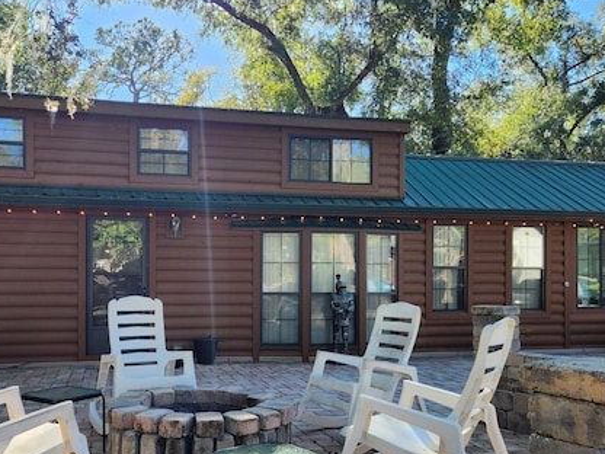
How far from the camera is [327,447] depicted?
12.9 ft

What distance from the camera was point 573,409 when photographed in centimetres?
175

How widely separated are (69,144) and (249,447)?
22.0ft

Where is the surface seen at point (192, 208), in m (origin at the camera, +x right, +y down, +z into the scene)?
(-1.52, -0.24, 7.77)

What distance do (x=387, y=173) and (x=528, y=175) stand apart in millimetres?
3188

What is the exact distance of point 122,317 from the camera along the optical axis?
464cm

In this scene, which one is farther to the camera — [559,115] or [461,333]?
[559,115]

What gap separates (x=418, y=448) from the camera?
108 inches

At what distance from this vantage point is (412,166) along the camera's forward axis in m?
10.7

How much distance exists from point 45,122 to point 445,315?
21.8 ft

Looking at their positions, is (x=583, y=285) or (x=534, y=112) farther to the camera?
(x=534, y=112)

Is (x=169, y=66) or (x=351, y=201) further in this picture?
(x=169, y=66)

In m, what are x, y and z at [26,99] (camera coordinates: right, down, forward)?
(-3.76, -1.73, 7.66)

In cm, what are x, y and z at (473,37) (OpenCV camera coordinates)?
(463, -514, 1644)

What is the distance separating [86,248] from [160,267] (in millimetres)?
1047

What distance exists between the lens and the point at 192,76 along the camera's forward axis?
820 inches

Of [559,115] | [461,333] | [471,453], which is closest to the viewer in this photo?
[471,453]

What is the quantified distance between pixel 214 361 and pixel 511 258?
5117mm

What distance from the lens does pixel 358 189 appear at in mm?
9114

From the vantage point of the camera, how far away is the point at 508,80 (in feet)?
62.1

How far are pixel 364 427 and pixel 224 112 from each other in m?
6.56

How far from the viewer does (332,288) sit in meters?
8.61

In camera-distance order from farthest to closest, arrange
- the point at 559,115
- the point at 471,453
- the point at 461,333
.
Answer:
the point at 559,115, the point at 461,333, the point at 471,453
